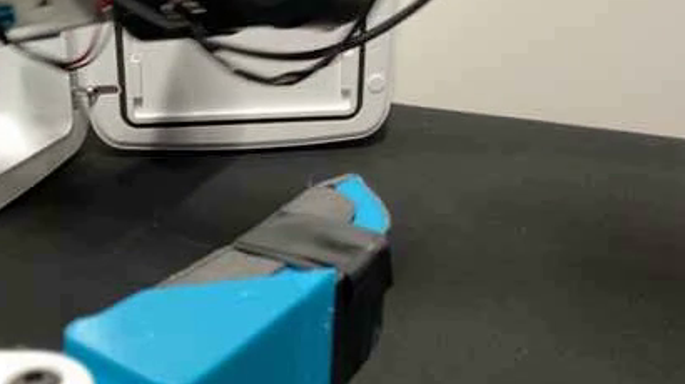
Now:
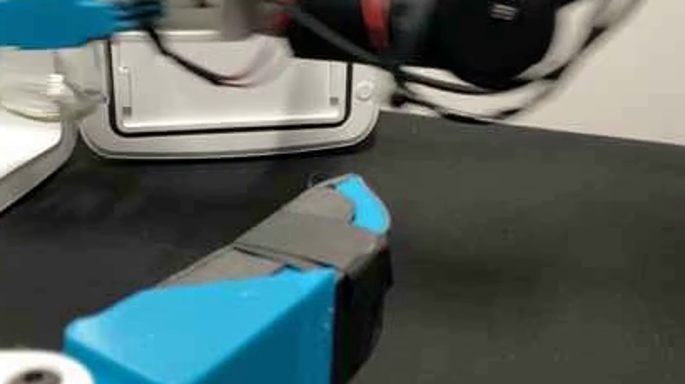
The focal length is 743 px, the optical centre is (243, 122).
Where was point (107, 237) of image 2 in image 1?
[118, 228]
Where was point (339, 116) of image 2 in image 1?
[351, 108]
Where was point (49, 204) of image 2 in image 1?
[60, 194]
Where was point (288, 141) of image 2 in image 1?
[299, 133]
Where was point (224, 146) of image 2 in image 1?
[235, 137]
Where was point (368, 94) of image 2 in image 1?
[380, 86]
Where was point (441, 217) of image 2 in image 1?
[453, 211]
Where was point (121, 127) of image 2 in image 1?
[131, 118]
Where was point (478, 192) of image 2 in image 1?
[490, 186]
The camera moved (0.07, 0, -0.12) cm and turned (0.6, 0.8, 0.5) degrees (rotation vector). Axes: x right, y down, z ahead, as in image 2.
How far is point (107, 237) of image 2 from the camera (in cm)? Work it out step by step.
Same point in image 1: (118, 228)
Lens distortion: small
With the camera's turn undone = (118, 228) rotated by (-0.6, -0.8, -0.5) degrees = (108, 237)
Shift in x = 108 - 107 = 1 px, too small to triangulate
Depth ≈ 52.5 cm
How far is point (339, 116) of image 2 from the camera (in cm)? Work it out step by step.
Same point in image 1: (351, 108)
Lens distortion: small
With the camera's turn undone = (351, 108) rotated by (-0.6, -0.8, -0.5) degrees = (340, 115)
Shift in x = 340 - 339 = 1 px, too small to triangulate
Depth ≈ 66.8 cm
